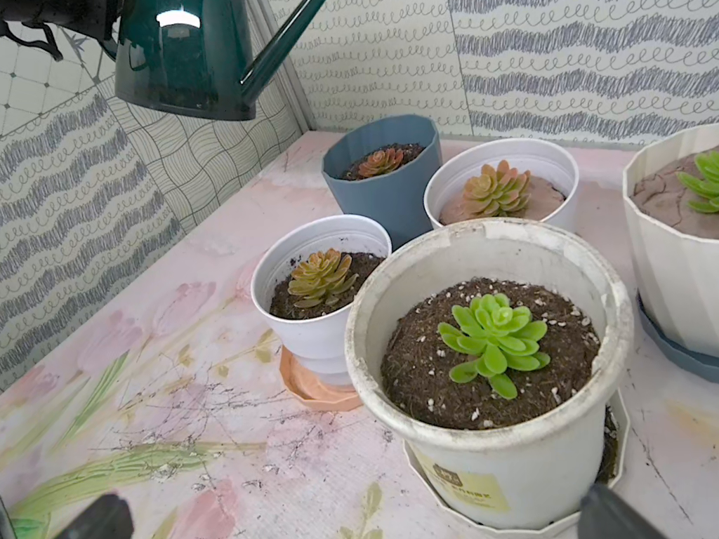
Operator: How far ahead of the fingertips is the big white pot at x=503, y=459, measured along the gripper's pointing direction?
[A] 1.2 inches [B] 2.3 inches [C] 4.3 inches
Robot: C
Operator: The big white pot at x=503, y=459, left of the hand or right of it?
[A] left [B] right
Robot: B
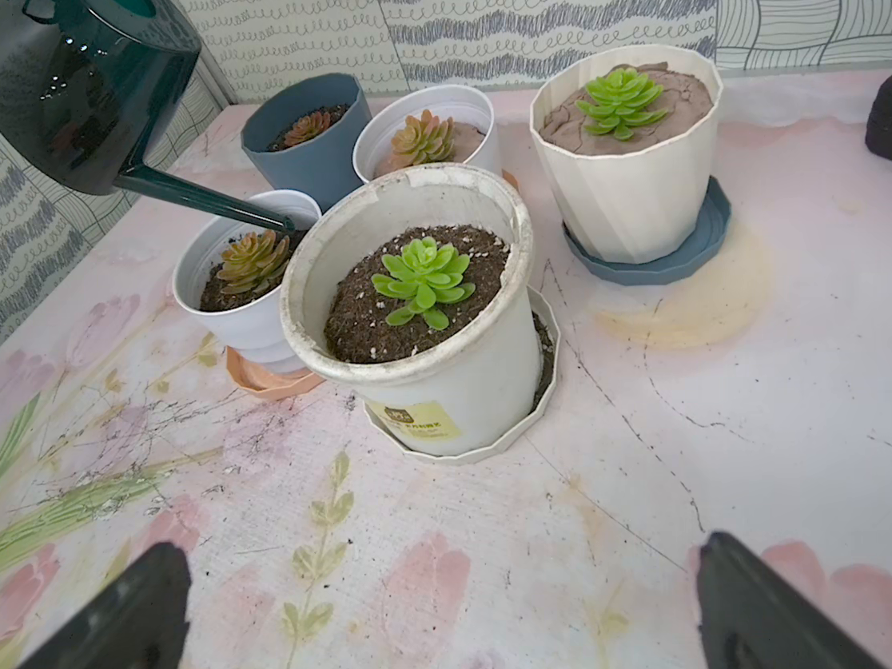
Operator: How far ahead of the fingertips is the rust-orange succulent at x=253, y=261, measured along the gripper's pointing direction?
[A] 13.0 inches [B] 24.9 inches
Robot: A
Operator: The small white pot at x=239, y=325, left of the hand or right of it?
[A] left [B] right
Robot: A
